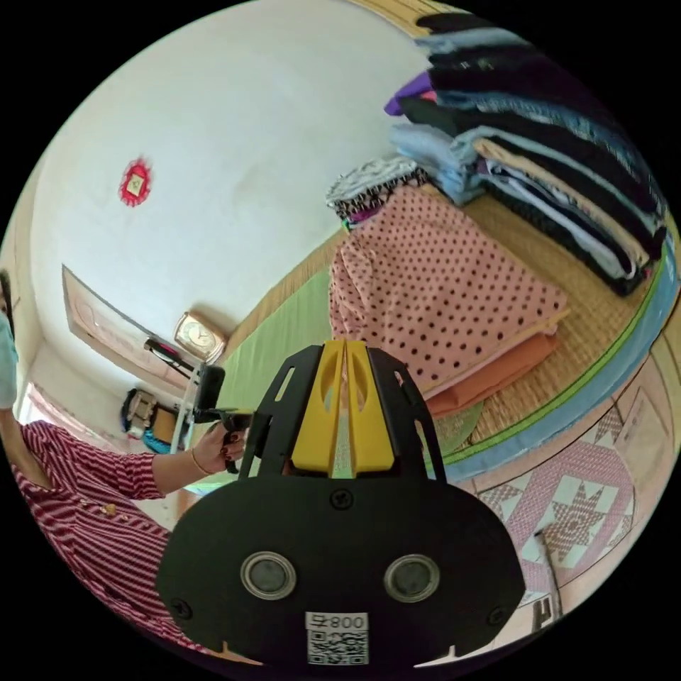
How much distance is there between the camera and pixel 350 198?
529 millimetres
